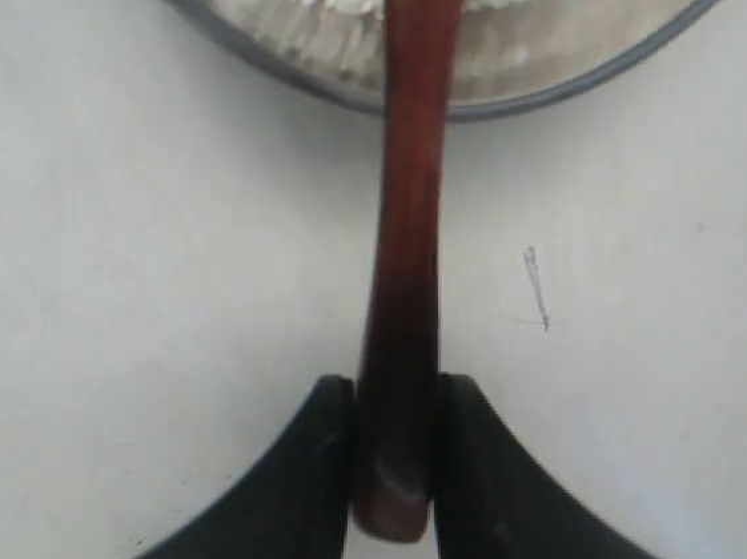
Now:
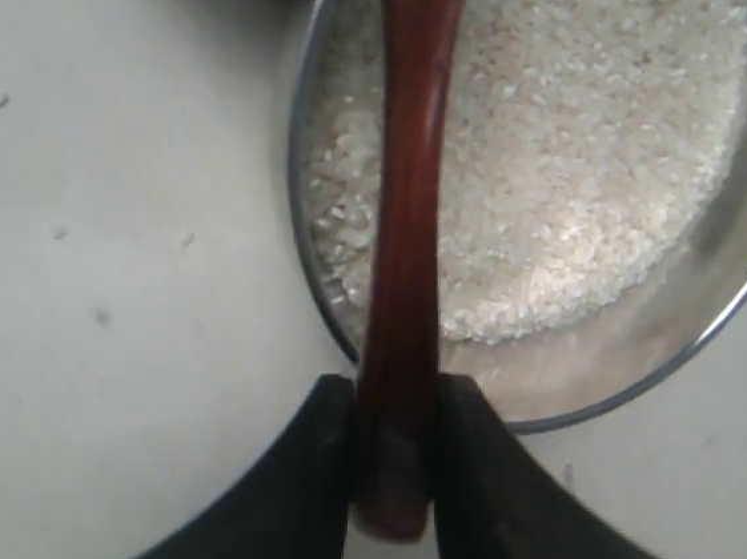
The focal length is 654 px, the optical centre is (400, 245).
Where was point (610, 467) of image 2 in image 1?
[578, 247]
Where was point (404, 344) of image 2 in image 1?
moved
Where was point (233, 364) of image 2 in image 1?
[43, 69]
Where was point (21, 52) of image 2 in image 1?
out of view
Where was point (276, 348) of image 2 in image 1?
[107, 50]
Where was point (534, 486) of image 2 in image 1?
on the gripper
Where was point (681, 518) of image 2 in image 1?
[656, 309]
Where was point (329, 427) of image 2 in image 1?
on the gripper
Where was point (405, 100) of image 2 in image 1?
moved
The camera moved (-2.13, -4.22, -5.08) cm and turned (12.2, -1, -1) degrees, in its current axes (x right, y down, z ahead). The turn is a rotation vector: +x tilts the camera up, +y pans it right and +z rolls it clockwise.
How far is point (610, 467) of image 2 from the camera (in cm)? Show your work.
Match in image 1: (578, 247)
Lens distortion: small
Corrected for the turn = (578, 247) rotated by (-12.2, 1, 1) degrees = (594, 392)
Parallax in y = 392 - 467 = -75 px
Pixels from centre = 392 - 245 = 147 px
Depth = (focal length * move down - pixels from centre * move ahead) / parallax = (654 * (-4.22) - 147 * (-5.08)) / (-75) = (-2759.88 - (-746.76)) / (-75) = -2013.12 / (-75) = 26.8 cm
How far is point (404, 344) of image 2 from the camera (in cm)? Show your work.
Match in image 1: it moved, so can't triangulate
Depth ≈ 9.7 cm
